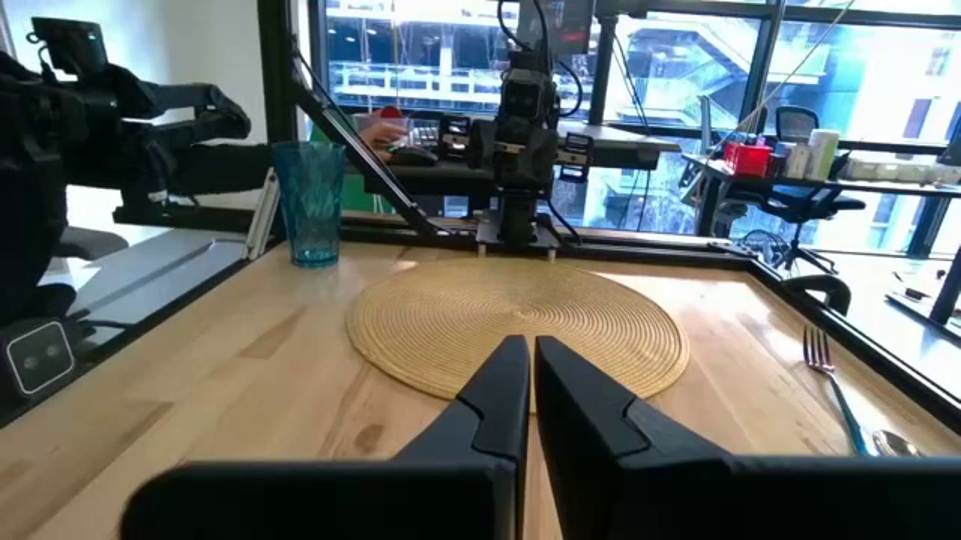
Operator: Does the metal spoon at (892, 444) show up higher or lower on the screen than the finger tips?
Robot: lower
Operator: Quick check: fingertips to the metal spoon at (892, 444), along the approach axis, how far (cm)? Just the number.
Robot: 21.1
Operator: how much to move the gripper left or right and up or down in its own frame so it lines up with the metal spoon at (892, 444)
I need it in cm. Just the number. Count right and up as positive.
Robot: [30.7, -20.5]
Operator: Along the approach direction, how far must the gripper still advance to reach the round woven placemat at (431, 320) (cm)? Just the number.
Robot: 37.5
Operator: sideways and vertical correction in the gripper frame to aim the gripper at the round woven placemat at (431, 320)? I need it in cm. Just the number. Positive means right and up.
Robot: [-7.1, -17.7]
